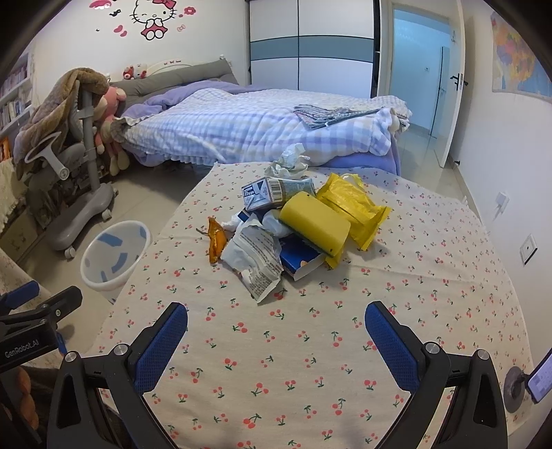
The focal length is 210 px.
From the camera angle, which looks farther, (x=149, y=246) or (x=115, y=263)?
(x=115, y=263)

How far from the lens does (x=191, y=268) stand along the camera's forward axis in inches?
11.42

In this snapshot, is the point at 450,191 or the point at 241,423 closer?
the point at 241,423

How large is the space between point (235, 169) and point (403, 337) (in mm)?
535

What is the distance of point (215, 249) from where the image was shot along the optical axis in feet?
0.993

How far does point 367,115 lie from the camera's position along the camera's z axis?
0.427 metres

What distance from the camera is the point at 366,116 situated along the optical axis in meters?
0.422

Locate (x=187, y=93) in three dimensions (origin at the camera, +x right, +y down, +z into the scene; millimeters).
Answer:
(-665, -1108, 1179)

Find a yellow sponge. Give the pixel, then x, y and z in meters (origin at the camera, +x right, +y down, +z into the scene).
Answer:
[314, 221], at (0.044, -0.026, 0.250)

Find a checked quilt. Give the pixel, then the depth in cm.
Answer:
(259, 128), 58.1 cm

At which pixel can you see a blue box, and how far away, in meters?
(300, 257), 0.268 meters

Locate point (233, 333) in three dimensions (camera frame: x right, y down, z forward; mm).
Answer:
(-50, 102, 223)

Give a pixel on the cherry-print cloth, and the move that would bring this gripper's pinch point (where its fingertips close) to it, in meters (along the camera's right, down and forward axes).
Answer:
(311, 345), offset (0.035, 0.075, 0.083)

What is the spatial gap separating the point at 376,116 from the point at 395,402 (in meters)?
0.566

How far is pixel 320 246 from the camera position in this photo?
253 millimetres

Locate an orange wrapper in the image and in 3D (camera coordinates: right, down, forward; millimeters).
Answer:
(216, 240), at (-92, -4, 313)

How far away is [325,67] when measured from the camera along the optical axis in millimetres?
1688

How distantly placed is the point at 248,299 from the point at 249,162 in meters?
0.408

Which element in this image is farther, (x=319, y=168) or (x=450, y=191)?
(x=450, y=191)

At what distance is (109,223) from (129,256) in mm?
712

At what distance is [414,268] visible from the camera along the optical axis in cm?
28.2

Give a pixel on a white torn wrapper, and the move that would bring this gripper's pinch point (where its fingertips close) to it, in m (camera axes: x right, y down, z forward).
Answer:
[257,256], offset (-0.026, -0.021, 0.137)

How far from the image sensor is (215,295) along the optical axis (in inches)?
10.24
